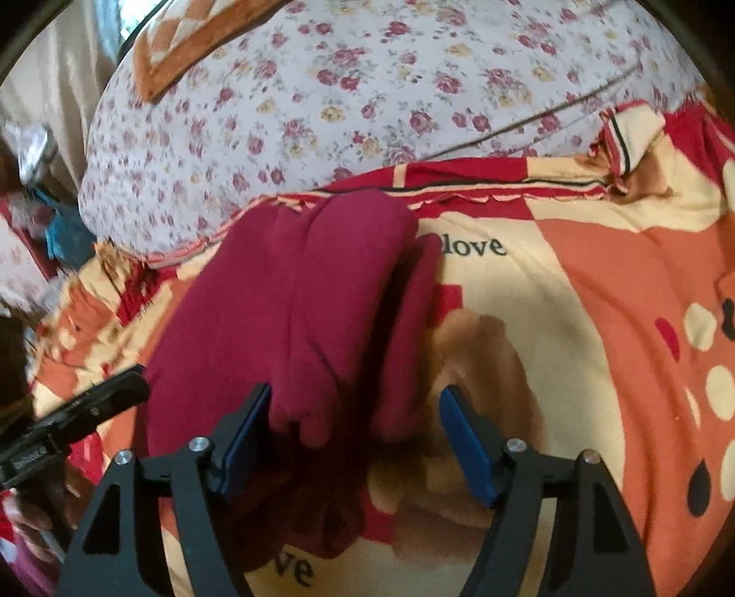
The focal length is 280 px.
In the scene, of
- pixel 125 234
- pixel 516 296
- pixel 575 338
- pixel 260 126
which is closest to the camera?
pixel 575 338

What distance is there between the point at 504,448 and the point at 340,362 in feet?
0.228

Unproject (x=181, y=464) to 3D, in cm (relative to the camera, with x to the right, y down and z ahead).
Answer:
(-4.7, 4.1, 5.8)

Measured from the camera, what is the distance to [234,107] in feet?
0.969

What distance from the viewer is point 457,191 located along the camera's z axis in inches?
10.12

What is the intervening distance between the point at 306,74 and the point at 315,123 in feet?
0.244

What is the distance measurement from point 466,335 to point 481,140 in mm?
227

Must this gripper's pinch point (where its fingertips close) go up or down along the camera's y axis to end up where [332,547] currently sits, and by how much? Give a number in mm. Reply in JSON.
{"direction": "down", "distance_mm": 82}

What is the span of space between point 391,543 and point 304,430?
76 millimetres

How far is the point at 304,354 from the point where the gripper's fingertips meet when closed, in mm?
34

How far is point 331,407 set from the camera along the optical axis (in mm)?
102

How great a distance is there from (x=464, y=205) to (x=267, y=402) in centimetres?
25.0

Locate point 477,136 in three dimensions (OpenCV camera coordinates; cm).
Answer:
(13.3, -19.2, 23.9)

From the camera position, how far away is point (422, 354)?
0.535ft

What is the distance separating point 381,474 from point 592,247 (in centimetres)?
22.1

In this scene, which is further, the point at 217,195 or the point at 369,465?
the point at 217,195

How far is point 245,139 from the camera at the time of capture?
0.317 metres

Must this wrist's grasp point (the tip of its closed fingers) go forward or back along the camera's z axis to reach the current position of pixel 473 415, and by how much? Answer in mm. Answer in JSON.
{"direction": "back", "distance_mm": 40}

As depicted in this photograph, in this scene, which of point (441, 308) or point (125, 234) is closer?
point (441, 308)

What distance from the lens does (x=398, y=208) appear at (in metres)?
0.165

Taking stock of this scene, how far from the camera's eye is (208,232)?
41.2cm

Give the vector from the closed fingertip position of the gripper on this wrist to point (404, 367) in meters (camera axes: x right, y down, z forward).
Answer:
(0.023, -0.011, 0.005)

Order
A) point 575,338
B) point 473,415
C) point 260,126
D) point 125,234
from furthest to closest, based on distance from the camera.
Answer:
point 125,234
point 260,126
point 575,338
point 473,415

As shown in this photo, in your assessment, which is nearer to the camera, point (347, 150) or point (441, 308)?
point (441, 308)

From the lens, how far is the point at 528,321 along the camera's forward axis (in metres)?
0.149

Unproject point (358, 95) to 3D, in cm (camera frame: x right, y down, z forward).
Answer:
(0.3, -25.5, 25.6)

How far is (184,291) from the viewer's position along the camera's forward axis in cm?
37.0
